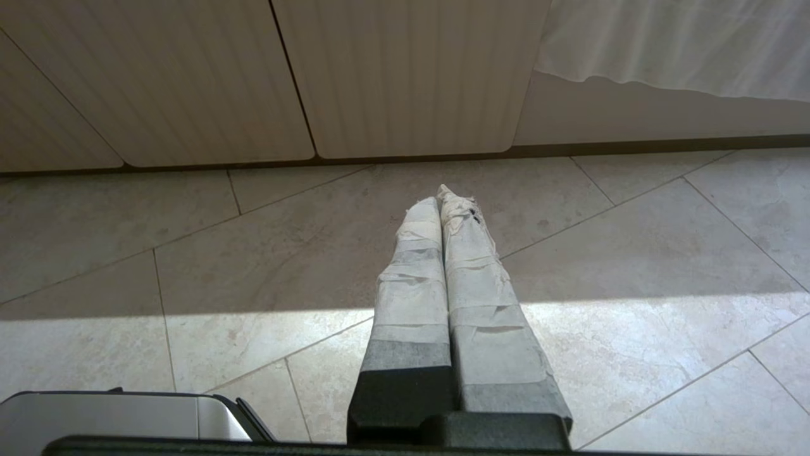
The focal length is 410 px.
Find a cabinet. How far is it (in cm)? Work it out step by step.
Pixel: (405, 75)
Edge pixels: (296, 79), (530, 79)
Span in the image = 530 - 296 = 234 px
Actual span: about 41.7 cm
Depth = focal length * actual span / span in the image = 410 * 41.7 / 234 = 73.1 cm
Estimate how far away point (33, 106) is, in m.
0.751
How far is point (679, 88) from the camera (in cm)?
76.0
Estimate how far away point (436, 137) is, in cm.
85.0
